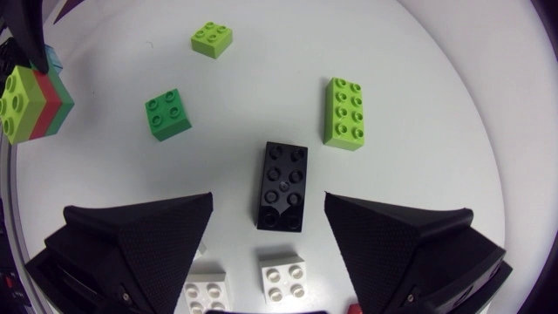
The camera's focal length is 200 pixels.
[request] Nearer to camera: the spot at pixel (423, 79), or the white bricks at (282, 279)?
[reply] The white bricks at (282, 279).
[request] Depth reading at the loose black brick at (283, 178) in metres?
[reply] Roughly 0.137 m.
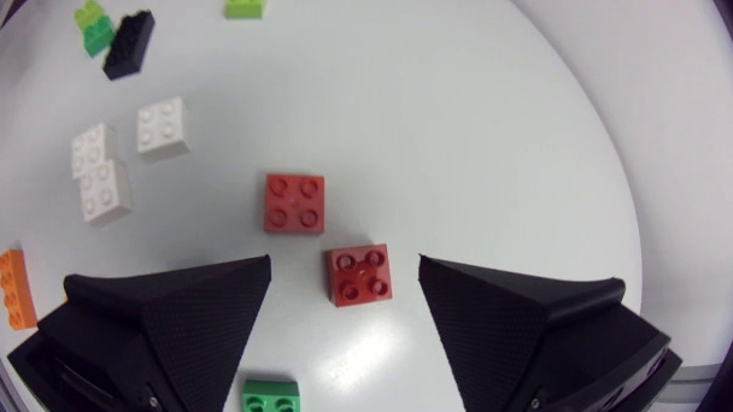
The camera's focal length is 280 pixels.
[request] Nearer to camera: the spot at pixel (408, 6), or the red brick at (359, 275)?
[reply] The red brick at (359, 275).
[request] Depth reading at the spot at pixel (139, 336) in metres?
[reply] Roughly 0.034 m.
